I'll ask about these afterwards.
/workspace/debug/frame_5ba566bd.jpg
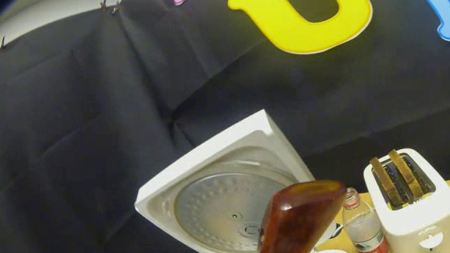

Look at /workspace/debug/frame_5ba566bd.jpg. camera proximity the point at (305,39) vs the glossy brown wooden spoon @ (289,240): the glossy brown wooden spoon @ (289,240)
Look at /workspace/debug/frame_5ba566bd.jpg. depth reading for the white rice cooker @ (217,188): 22.1 centimeters
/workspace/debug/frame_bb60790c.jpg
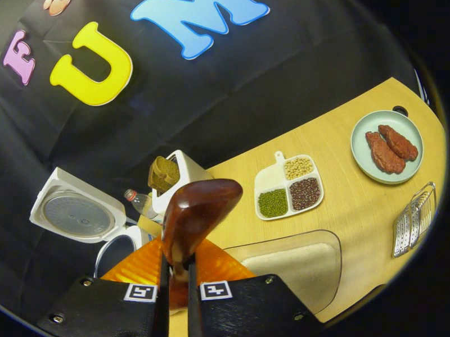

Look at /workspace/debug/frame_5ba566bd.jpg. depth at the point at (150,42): 76.8 centimeters
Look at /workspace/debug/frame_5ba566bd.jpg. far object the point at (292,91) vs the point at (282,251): the point at (292,91)
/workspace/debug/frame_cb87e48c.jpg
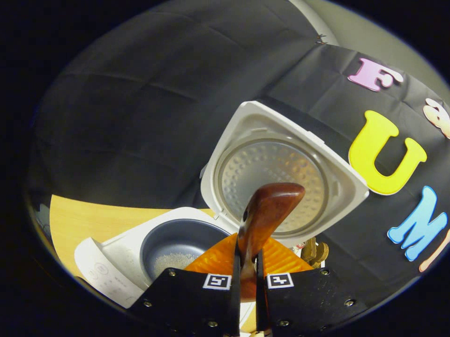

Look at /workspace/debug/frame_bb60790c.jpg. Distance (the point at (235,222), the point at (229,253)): 8.6 centimeters
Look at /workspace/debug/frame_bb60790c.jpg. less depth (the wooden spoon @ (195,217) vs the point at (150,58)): the wooden spoon @ (195,217)
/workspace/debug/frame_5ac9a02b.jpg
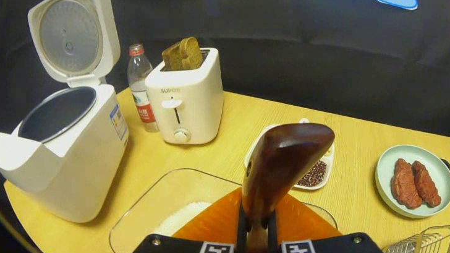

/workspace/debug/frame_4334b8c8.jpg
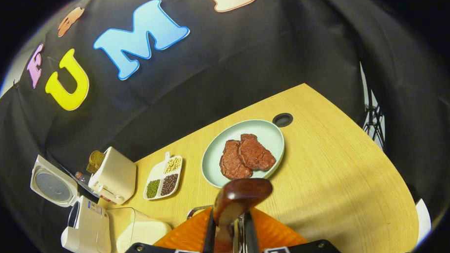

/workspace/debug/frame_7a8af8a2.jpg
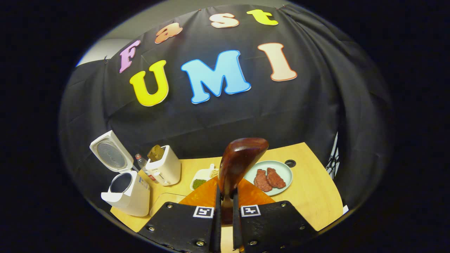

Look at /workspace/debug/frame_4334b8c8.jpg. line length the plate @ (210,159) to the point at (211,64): 37.4 centimeters
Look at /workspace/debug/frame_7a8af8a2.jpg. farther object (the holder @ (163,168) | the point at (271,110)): the point at (271,110)
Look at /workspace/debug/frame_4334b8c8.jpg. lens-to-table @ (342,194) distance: 16.7 centimeters
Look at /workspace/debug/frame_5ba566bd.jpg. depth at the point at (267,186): 21.1 centimeters
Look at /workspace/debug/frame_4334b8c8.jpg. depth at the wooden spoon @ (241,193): 7.3 centimeters
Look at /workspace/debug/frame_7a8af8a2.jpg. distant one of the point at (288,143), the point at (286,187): the point at (288,143)
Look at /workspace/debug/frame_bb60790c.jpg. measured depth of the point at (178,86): 48.6 centimeters
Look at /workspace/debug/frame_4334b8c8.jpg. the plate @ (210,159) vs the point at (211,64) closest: the plate @ (210,159)
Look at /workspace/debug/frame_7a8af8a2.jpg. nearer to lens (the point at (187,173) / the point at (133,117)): the point at (187,173)
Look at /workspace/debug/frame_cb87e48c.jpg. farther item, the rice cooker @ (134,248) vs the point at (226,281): the rice cooker @ (134,248)
